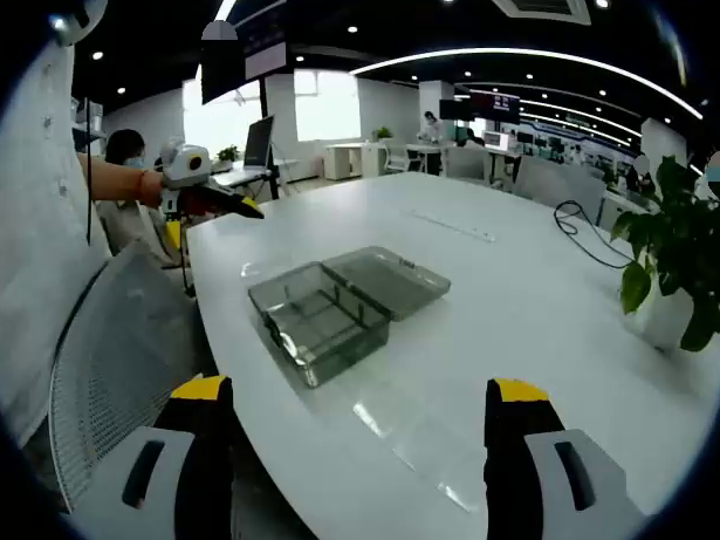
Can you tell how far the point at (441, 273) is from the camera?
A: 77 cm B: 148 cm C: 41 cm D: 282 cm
C: 41 cm
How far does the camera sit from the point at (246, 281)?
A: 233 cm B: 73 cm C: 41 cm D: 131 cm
C: 41 cm
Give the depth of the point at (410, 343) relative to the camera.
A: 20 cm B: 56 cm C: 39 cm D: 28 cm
D: 28 cm
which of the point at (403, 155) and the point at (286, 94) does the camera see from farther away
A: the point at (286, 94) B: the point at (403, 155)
A: the point at (286, 94)
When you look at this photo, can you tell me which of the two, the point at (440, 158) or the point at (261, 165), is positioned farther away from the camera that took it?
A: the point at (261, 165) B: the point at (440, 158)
B: the point at (440, 158)
